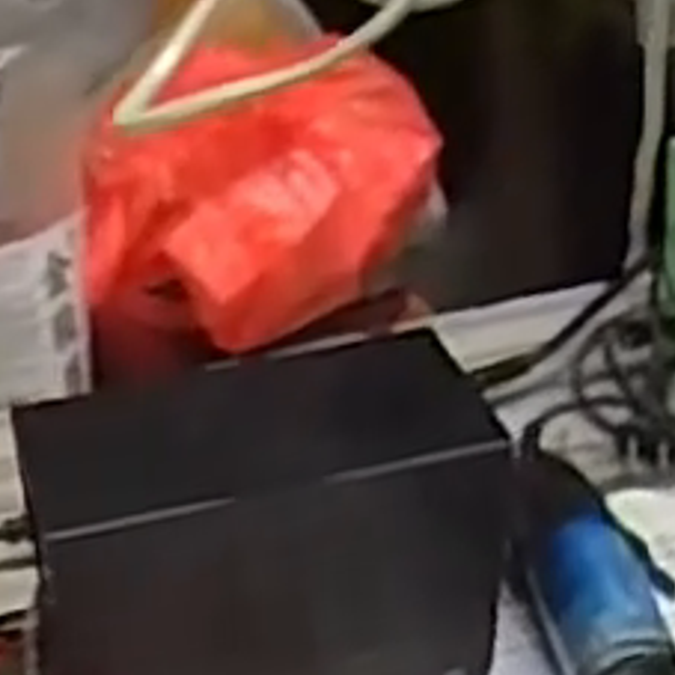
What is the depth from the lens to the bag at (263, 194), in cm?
88.5
